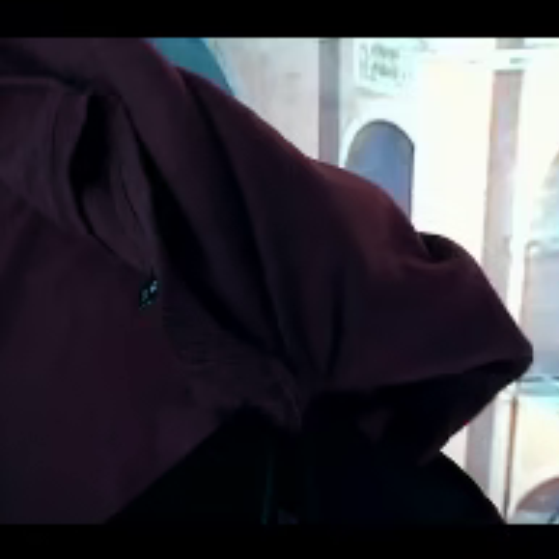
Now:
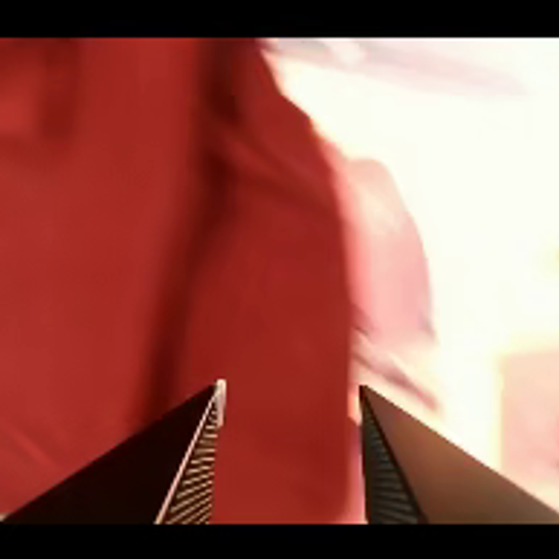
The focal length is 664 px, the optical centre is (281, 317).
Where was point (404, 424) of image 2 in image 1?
on the gripper
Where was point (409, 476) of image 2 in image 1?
on the gripper
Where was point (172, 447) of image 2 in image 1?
on the gripper
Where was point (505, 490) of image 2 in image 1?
on the gripper
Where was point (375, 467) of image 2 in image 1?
on the gripper
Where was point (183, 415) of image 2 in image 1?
on the gripper
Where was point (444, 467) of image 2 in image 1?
on the gripper
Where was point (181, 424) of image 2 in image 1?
on the gripper
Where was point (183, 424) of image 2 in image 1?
on the gripper
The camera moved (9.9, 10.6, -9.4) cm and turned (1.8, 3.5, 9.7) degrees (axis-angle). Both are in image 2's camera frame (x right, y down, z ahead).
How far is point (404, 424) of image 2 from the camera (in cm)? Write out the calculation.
Same point in image 1: it moves with the camera, so can't triangulate
Estimated depth ≈ 17.0 cm
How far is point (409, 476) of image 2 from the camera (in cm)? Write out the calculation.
Same point in image 1: it moves with the camera, so can't triangulate
Estimated depth ≈ 14.8 cm
